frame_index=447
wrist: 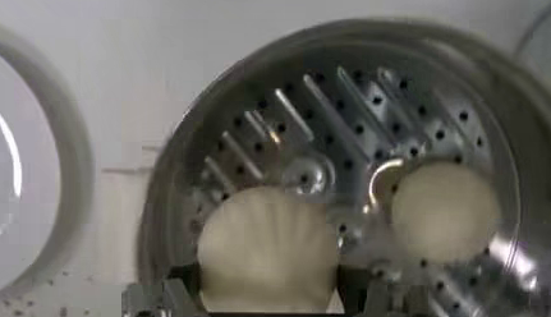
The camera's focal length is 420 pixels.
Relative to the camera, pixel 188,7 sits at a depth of 45cm.
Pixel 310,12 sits 45cm from the camera.
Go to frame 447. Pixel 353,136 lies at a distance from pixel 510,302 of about 18cm.
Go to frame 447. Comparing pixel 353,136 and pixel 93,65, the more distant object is pixel 93,65.
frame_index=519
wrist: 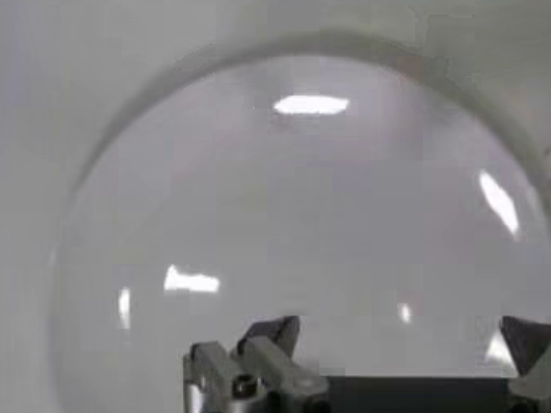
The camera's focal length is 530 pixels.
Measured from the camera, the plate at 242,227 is 35cm away.
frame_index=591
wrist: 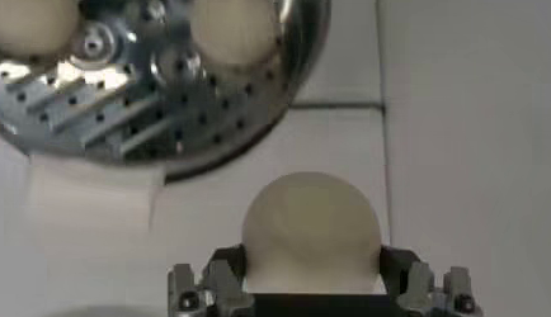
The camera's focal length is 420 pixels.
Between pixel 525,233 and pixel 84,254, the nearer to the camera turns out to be pixel 525,233.
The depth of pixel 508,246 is 33cm.
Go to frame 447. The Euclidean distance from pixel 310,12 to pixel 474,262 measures 29cm.
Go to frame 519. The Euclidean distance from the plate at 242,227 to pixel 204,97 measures 8cm.
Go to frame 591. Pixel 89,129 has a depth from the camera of 34cm.
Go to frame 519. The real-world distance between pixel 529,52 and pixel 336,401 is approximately 28cm.
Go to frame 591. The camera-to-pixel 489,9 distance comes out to 37cm.
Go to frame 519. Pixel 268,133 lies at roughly 34cm from the camera.
